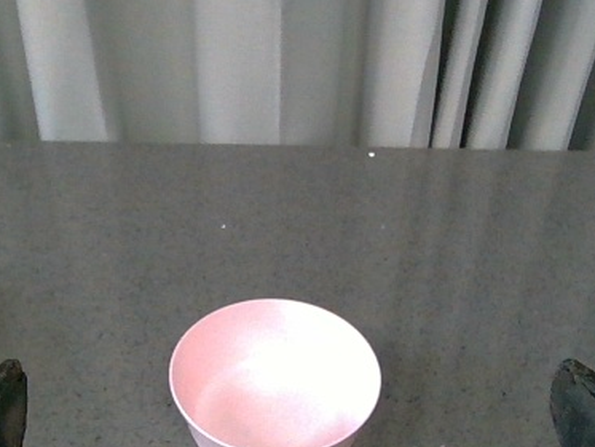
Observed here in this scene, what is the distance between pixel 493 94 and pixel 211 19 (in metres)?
0.31

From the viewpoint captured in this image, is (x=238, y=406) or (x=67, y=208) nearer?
(x=238, y=406)

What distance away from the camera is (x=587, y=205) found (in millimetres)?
646

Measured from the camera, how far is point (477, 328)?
480 millimetres

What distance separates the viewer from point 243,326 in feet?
1.39

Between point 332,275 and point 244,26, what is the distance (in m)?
0.29

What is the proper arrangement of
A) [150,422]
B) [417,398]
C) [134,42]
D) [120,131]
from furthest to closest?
1. [120,131]
2. [134,42]
3. [417,398]
4. [150,422]

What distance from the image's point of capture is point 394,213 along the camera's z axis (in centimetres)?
61.8

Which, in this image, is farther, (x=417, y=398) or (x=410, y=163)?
(x=410, y=163)

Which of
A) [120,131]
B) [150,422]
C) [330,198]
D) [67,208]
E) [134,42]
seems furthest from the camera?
[120,131]

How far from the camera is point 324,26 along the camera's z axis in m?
0.66

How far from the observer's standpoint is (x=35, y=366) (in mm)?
417

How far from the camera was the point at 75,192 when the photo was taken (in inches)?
24.52

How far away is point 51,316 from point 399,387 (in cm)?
25.8

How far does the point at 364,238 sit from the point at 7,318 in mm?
307

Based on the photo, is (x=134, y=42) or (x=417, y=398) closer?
(x=417, y=398)

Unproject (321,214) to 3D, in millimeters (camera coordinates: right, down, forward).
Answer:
(22, -8, 609)

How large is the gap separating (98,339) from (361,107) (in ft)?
1.35

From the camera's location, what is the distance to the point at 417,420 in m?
0.40

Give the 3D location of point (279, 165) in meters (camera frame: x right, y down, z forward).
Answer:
(-0.020, -0.063, 0.697)

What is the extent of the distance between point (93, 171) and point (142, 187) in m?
0.07

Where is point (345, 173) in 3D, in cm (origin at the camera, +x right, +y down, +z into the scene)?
(5.0, -5.3, 68.8)

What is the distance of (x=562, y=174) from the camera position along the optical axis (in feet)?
2.31
